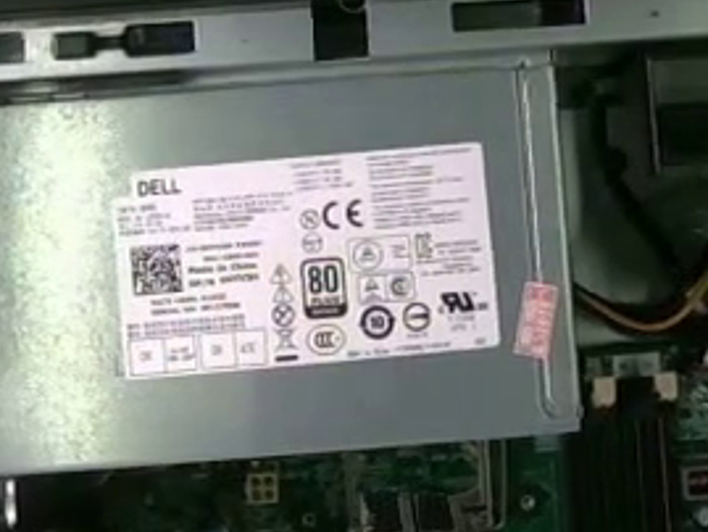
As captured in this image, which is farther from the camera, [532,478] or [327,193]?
[532,478]

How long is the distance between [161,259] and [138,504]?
16.8 cm

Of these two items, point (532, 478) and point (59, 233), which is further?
point (532, 478)

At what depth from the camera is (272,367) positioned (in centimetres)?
21.8

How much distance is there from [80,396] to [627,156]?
221 mm

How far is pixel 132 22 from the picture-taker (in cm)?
20.2

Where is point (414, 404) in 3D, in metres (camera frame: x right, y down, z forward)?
(0.012, 0.028, 0.219)

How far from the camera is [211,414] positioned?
0.219 metres

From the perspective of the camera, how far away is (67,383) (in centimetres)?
21.7

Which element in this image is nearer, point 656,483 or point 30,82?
point 30,82

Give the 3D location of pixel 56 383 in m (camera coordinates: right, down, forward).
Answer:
(-0.061, 0.024, 0.217)

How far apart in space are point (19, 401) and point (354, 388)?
68 mm

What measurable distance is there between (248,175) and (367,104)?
2.8cm

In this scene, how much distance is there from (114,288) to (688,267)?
0.227m

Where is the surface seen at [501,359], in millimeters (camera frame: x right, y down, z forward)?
(30, 19, 219)

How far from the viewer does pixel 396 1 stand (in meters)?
0.203

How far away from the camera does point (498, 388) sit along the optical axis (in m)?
0.220

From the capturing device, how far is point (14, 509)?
1.064 ft

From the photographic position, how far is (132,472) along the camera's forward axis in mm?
359

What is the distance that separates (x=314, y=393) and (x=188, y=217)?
45 millimetres

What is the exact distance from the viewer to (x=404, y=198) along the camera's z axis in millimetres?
216
